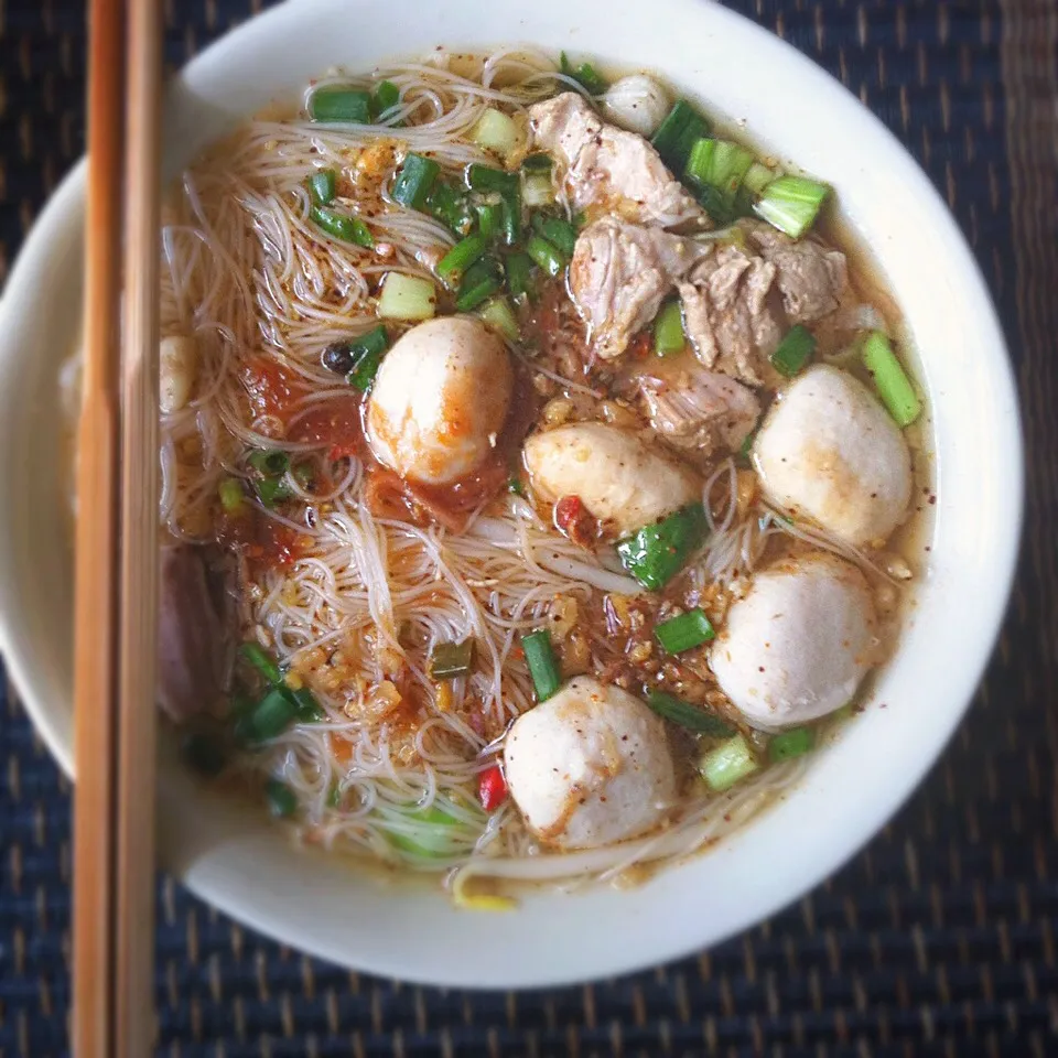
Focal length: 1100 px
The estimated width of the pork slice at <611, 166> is 0.7 inches.
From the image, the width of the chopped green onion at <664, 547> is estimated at 0.4 inches.
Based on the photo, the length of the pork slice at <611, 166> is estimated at 1.6 inches.
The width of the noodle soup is 6.2 inches.
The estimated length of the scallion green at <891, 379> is 0.7 inches.
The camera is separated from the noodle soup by 8.1 inches.
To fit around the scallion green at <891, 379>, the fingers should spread 0.3 inches.
